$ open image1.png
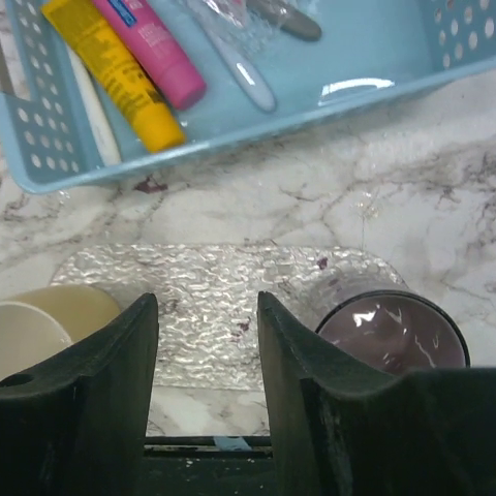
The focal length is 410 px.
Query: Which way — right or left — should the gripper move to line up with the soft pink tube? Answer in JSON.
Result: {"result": "left"}
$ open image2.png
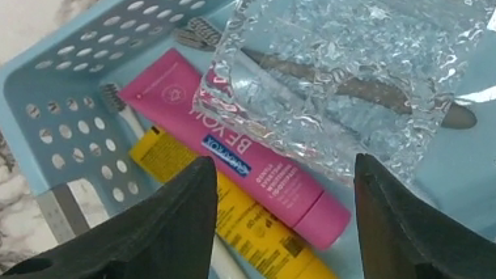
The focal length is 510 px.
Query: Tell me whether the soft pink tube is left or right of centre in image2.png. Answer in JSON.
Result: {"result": "left"}
